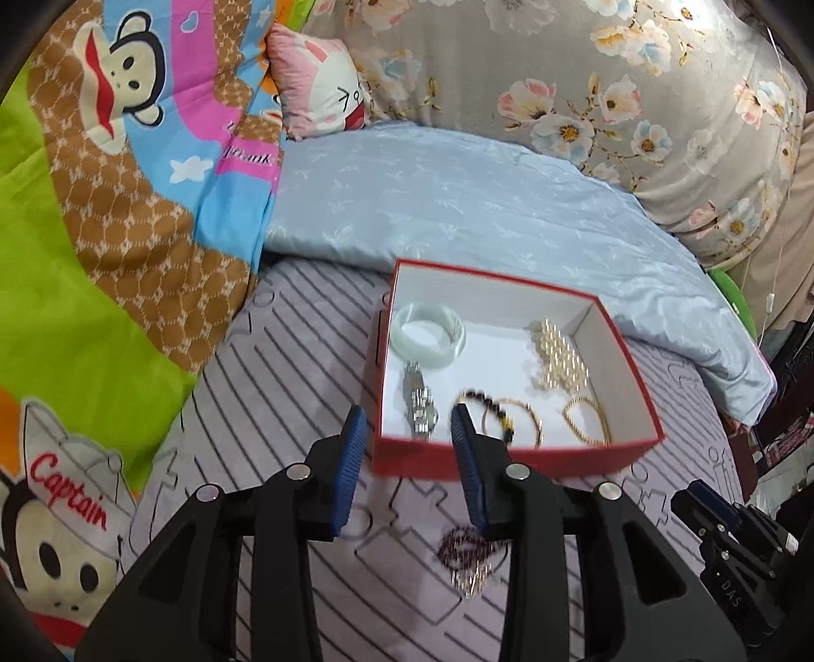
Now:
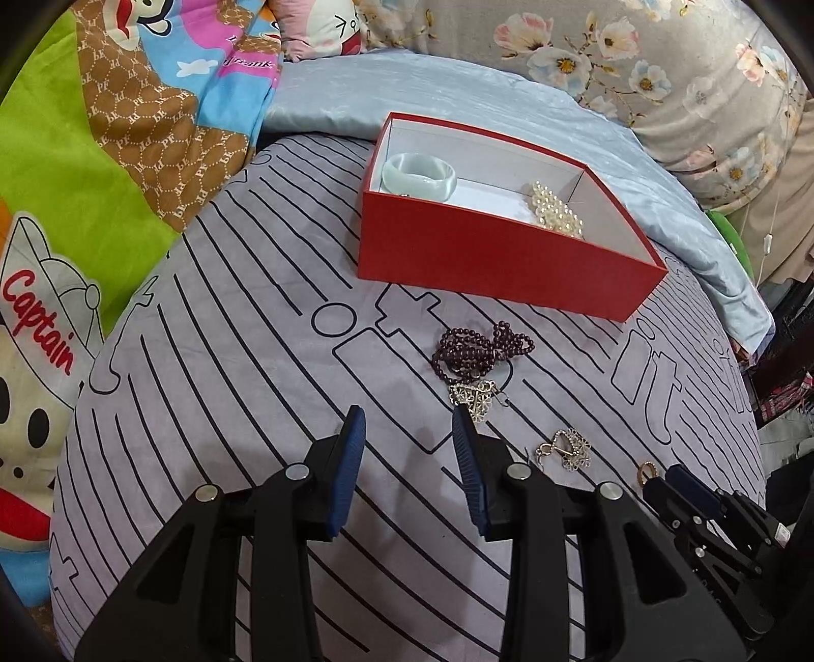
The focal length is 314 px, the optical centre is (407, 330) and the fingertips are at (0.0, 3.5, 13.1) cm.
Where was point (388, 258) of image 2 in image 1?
[399, 454]
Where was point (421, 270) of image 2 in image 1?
[429, 463]
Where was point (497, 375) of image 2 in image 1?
[494, 557]
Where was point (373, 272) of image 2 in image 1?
[386, 468]
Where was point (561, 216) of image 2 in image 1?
[568, 370]
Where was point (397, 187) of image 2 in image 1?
[405, 353]
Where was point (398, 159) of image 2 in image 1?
[406, 311]
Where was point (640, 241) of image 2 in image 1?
[643, 400]
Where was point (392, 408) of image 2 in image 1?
[403, 590]
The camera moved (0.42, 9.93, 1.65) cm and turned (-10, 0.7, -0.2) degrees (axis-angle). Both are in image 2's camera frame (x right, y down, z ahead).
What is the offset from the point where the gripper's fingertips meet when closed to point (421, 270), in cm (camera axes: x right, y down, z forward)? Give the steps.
Same point in image 1: (429, 463)
Lens distortion: too large to triangulate
Depth by eye ≈ 19.4 cm
Right of the camera = (x - centre x) × depth / focal length = (421 - 407) × 19.4 / 314 = 0.9 cm
Down from the camera = (y - centre y) × depth / focal length = (270 - 330) × 19.4 / 314 = -3.7 cm
From the fingertips = (right, down, depth) - fingertips = (0.9, -3.7, 19.4) - (0.0, 3.5, 13.1) = (0.9, -7.2, 6.3) cm
Is that point where the fingertips would close? no
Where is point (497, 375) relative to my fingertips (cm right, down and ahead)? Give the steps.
Same point in image 1: (494, 557)
Lens distortion: too large to triangulate
Depth by eye ≈ 17.8 cm
Right of the camera ≈ 5.3 cm
Down from the camera ≈ 2.6 cm
From the fingertips = (right, down, depth) - fingertips = (5.3, 2.6, 17.8) - (0.0, 3.5, 13.1) = (5.3, -0.9, 4.7) cm
Is that point where the fingertips would close? no
